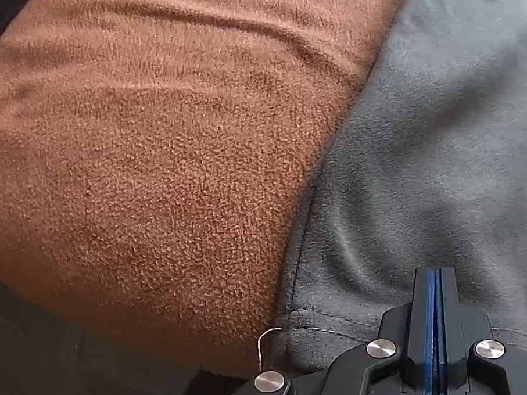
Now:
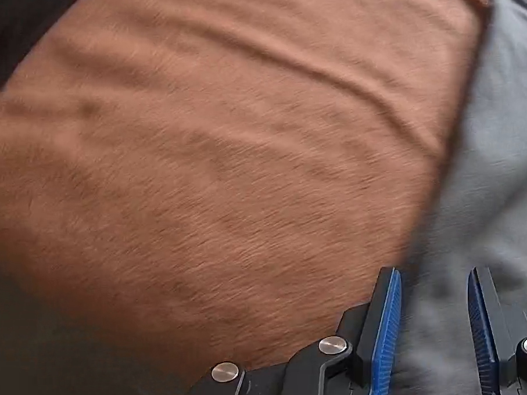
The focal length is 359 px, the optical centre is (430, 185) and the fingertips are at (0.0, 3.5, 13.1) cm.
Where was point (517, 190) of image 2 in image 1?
[457, 107]
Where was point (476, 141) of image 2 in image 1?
[400, 62]
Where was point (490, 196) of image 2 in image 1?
[418, 113]
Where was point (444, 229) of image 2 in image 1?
[356, 148]
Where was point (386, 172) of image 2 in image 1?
[293, 100]
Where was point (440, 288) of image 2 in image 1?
[355, 209]
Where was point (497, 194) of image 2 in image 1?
[427, 111]
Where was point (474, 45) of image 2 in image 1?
out of view
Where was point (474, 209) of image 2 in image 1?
[398, 128]
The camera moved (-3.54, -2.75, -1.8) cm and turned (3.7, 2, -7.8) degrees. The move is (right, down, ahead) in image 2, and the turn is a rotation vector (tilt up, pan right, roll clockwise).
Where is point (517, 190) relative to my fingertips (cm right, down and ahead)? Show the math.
Same point in image 1: (457, 107)
Lens distortion: small
With the camera's turn undone = (457, 107) rotated by (-3.7, -2, 7.8) degrees = (453, 135)
Parallax in x = 453 - 517 = -64 px
Pixels from centre = 453 - 430 = 23 px
Depth = (focal length × move right - pixels from centre × move ahead) / parallax = (359 × (-3.54) - 23 × (-1.8)) / (-64) = (-1270.86 - (-41.4)) / (-64) = -1229.46 / (-64) = 19.2 cm
Right of the camera ≈ 4.8 cm
Down from the camera ≈ 0.3 cm
Offset = (right, down, depth) - fingertips = (4.8, 0.3, 19.2) - (0.0, 3.5, 13.1) = (4.8, -3.2, 6.1) cm
If I closed now, would that point be between the fingertips? no
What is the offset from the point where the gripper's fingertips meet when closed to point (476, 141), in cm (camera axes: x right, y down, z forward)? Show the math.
Same point in image 1: (400, 62)
Lens distortion: small
With the camera's turn undone = (400, 62) rotated by (-3.7, -2, 7.8) degrees = (403, 83)
Parallax in x = 403 - 476 = -73 px
Pixels from centre = 403 - 430 = -27 px
Depth = (focal length × move right - pixels from centre × move ahead) / parallax = (359 × (-3.54) - (-27) × (-1.8)) / (-73) = (-1270.86 - 48.6) / (-73) = -1319.46 / (-73) = 18.1 cm
Right of the camera = (x - centre x) × depth / focal length = (476 - 430) × 18.1 / 359 = 2.3 cm
Down from the camera = (y - centre y) × depth / focal length = (141 - 185) × 18.1 / 359 = -2.2 cm
Offset = (right, down, depth) - fingertips = (2.3, -2.2, 18.1) - (0.0, 3.5, 13.1) = (2.3, -5.7, 5.0) cm
If I closed now, would that point be between the fingertips? no
